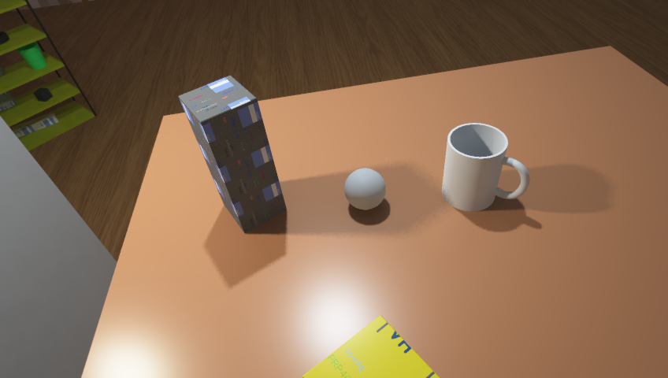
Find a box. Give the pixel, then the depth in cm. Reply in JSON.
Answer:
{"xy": [235, 150], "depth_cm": 47.9}

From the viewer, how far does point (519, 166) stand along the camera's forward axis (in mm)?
490

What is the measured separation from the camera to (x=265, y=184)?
534mm

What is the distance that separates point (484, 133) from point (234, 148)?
31.9 cm

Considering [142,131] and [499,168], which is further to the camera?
[142,131]

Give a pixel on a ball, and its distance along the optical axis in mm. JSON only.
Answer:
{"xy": [365, 188], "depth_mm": 532}

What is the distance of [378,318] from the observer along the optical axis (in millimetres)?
318

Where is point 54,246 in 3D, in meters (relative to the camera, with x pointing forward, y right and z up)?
(0.866, -0.590, -0.121)

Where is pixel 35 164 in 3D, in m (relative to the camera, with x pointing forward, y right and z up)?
(0.849, -0.617, 0.051)

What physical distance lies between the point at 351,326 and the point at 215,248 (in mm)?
216

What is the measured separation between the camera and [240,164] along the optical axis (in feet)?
1.619

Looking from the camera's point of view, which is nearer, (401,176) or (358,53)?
(401,176)

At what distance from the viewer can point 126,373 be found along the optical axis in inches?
17.24

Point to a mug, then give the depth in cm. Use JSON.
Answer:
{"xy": [477, 173], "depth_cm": 50.2}

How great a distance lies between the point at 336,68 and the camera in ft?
7.208

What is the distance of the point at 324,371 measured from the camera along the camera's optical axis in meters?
0.293

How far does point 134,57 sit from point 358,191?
2534mm

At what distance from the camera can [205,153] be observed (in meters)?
0.508

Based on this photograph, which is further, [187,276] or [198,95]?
[187,276]

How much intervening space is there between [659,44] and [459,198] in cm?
221.2
